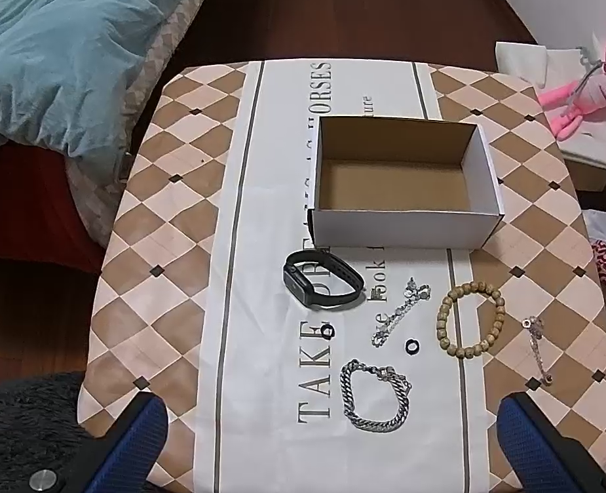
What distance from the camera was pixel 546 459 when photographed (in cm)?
7.2

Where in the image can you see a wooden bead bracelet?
(470, 322)

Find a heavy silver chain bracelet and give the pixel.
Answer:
(375,394)

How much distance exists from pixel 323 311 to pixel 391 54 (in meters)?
1.19

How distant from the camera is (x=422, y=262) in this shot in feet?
1.32

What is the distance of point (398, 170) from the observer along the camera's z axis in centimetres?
45.6

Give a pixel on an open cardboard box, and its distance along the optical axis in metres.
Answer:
[405,182], 0.448 metres

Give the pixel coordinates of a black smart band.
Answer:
(324, 280)

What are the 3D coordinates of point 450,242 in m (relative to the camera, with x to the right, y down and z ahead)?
(0.151, -0.005, 0.394)

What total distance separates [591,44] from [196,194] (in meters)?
1.15

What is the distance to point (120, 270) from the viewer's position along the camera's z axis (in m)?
0.42

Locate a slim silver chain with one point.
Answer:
(535,349)

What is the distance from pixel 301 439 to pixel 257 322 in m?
0.12

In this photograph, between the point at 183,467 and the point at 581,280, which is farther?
the point at 581,280

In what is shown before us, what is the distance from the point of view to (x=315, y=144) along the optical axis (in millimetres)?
390

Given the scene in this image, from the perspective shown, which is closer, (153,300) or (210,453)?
(210,453)

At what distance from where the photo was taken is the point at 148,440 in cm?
9.5

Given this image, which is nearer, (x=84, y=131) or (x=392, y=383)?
(x=392, y=383)

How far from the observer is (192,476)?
316mm

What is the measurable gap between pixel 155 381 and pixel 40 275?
0.82 m

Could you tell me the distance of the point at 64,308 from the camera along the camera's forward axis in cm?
89.9

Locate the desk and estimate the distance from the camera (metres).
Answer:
(170, 198), 0.461 metres

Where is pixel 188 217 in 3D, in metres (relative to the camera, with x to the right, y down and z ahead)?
(-0.130, -0.033, 0.446)
